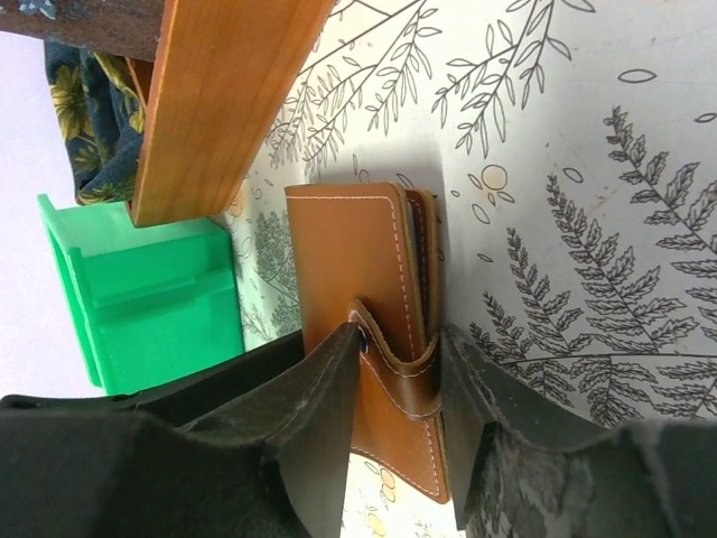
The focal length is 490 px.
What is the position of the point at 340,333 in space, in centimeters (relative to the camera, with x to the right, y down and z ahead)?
(-0.5, 1.8, 13.3)

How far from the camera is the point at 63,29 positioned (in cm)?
15.7

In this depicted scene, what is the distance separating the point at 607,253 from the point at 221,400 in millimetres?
155

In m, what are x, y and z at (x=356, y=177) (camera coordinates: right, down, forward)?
(0.000, -0.032, 0.170)

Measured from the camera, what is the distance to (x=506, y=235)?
122 mm

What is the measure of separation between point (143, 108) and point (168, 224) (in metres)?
0.110

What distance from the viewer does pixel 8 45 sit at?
0.553 m

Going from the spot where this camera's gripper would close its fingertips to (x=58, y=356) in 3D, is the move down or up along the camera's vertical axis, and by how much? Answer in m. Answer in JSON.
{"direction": "down", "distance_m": 0.090}

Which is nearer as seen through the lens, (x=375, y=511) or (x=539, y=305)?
(x=539, y=305)

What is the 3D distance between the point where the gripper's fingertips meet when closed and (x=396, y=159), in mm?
54

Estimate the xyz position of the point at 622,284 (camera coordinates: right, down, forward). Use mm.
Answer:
(57, 3, 99)

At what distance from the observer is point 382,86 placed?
147 millimetres

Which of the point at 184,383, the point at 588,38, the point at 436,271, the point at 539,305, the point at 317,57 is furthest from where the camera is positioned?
the point at 184,383

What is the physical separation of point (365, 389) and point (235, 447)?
0.127 meters

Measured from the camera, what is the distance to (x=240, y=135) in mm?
209

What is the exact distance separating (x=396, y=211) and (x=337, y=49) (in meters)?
0.068

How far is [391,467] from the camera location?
6.82 inches

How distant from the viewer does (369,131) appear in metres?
0.158

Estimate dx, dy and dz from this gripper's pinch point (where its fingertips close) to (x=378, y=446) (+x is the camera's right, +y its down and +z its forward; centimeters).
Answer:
(-0.5, 4.4, 2.7)

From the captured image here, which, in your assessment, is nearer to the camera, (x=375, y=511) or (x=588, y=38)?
(x=588, y=38)

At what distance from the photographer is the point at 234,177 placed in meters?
0.242

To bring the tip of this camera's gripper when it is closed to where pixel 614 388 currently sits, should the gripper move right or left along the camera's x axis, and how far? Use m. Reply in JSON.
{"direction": "right", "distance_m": 0.047}

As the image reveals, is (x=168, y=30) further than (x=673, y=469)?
Yes

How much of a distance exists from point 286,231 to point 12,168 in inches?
19.91

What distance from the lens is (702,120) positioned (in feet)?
0.262

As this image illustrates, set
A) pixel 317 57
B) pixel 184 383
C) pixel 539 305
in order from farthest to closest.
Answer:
pixel 184 383
pixel 317 57
pixel 539 305

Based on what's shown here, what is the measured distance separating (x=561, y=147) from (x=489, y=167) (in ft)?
0.071
